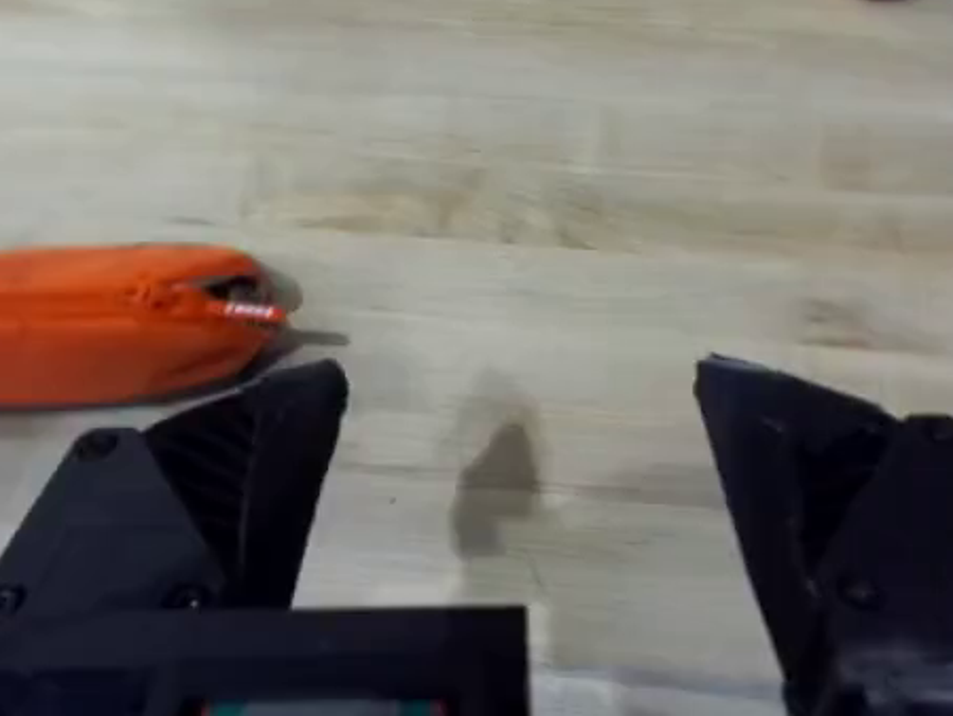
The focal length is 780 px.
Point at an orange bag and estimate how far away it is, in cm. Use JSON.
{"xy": [132, 323], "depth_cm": 35.2}
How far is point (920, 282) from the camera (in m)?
0.424
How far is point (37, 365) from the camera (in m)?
0.369
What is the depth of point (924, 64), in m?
0.455
